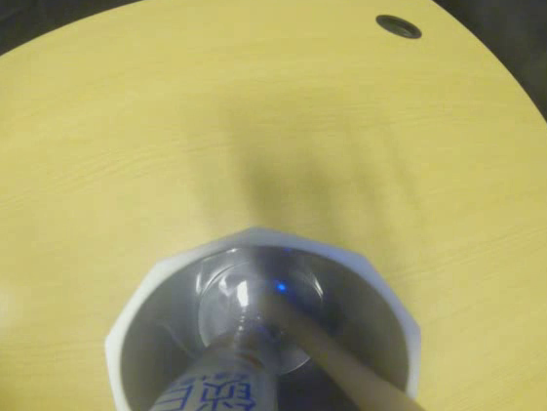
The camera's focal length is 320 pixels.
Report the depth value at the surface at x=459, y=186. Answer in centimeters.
about 21.8 centimeters

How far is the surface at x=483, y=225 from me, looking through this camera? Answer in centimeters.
about 20.8 centimeters

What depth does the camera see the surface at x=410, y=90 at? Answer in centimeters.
about 24.9 centimeters

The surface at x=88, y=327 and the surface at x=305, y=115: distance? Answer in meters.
about 0.230 meters

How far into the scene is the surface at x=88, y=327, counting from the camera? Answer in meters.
about 0.166 meters

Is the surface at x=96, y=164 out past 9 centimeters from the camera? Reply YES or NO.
YES

